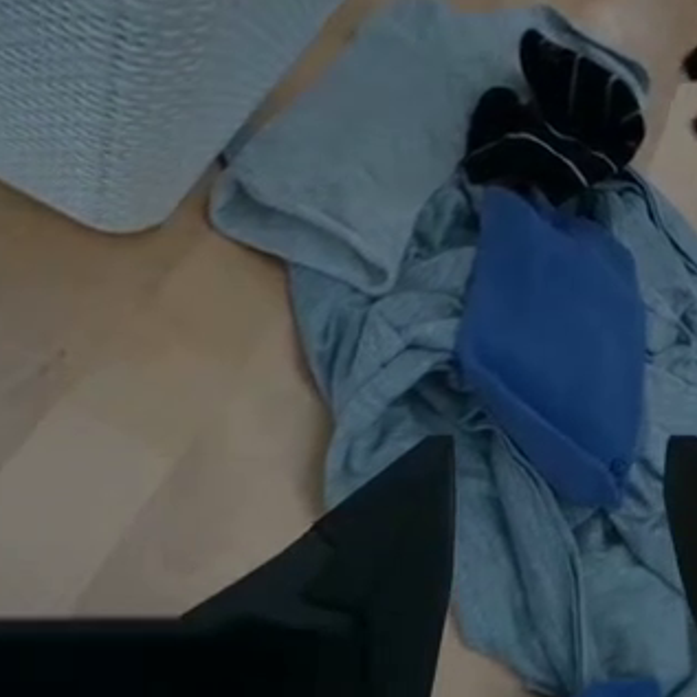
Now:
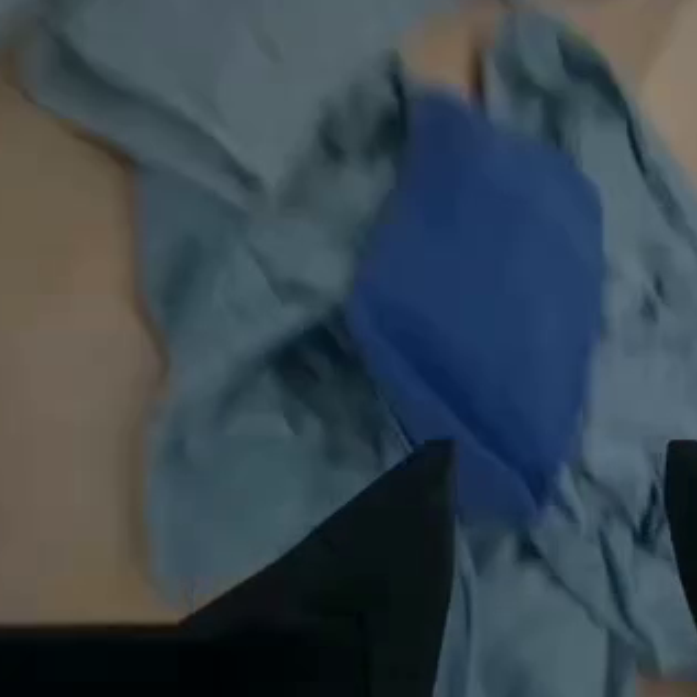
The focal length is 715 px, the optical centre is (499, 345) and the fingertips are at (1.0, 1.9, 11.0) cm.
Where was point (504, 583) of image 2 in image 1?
[598, 557]
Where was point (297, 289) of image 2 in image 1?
[420, 341]
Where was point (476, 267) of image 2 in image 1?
[546, 315]
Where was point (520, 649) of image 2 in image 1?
[616, 614]
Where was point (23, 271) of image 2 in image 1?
[223, 351]
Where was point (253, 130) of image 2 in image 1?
[374, 231]
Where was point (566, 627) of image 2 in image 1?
[650, 596]
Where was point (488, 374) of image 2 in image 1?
[567, 393]
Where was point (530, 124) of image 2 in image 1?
[568, 208]
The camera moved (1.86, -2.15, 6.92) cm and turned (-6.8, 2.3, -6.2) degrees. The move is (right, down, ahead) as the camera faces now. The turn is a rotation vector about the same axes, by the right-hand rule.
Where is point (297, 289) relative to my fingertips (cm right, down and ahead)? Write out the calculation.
Same point in image 1: (420, 341)
Lens distortion: small
With the camera's turn undone = (420, 341) rotated by (6.8, -2.3, 6.2) degrees = (396, 245)
Disparity in x = 396 - 297 = 99 px
Pixels from centre = 396 - 499 = -103 px
Depth = (focal length * move right - pixels from centre * move ahead) / disparity = (715 * 1.86 - (-103) * 6.92) / 99 = (1329.9 - (-712.76)) / 99 = 2042.66 / 99 = 20.6 cm
Right of the camera = (x - centre x) * depth / focal length = (297 - 499) * 20.6 / 715 = -5.8 cm
Down from the camera = (y - centre y) * depth / focal length = (289 - 345) * 20.6 / 715 = -1.6 cm
Offset = (right, down, depth) - fingertips = (-5.8, -1.6, 20.6) - (1.0, 1.9, 11.0) = (-6.8, -3.5, 9.6) cm
Between the fingers? no
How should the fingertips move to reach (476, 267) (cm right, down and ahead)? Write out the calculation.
Same point in image 1: (546, 315)
Lens distortion: small
With the camera's turn undone = (546, 315) rotated by (6.8, -2.3, 6.2) degrees = (525, 233)
Disparity in x = 525 - 476 = 49 px
Pixels from centre = 525 - 499 = 26 px
Depth = (focal length * move right - pixels from centre * move ahead) / disparity = (715 * 1.86 - 26 * 6.92) / 49 = (1329.9 - 179.92) / 49 = 1149.98 / 49 = 23.5 cm
Right of the camera = (x - centre x) * depth / focal length = (476 - 499) * 23.5 / 715 = -0.8 cm
Down from the camera = (y - centre y) * depth / focal length = (267 - 345) * 23.5 / 715 = -2.6 cm
Offset = (right, down, depth) - fingertips = (-0.8, -2.6, 23.5) - (1.0, 1.9, 11.0) = (-1.8, -4.5, 12.5) cm
Between the fingers? no
